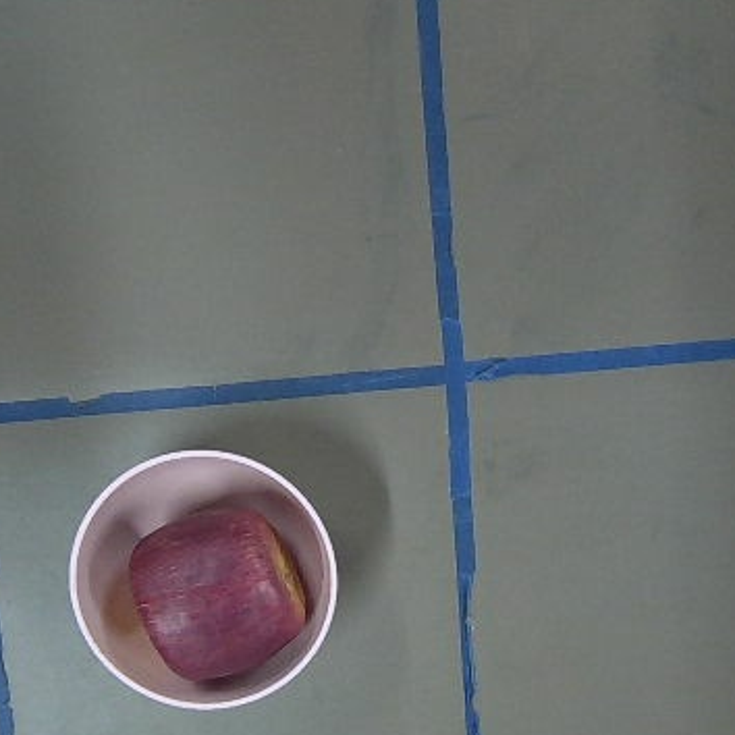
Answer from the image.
Q: How far does the bowl at (173, 484) lie from the point of view of this shot? In millimeters, please.
A: 466 millimeters.
Q: Could you tell me the width of the bowl at (173, 484)? In millimeters, please.
A: 119 millimeters.
